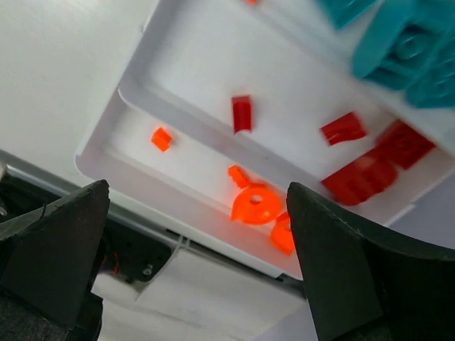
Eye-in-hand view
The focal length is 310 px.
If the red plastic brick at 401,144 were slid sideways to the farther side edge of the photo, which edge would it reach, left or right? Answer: left
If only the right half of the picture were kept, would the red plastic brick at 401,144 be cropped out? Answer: no
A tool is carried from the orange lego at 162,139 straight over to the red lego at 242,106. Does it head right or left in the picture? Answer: right
